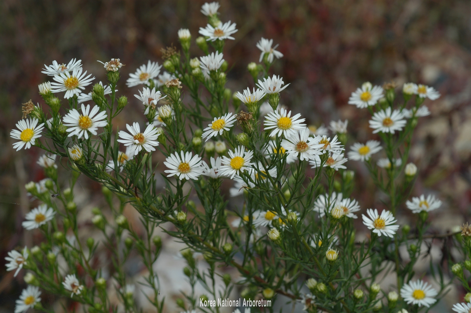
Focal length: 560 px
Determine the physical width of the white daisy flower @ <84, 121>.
~1.6 cm

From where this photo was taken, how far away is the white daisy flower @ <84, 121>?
~21.8 cm

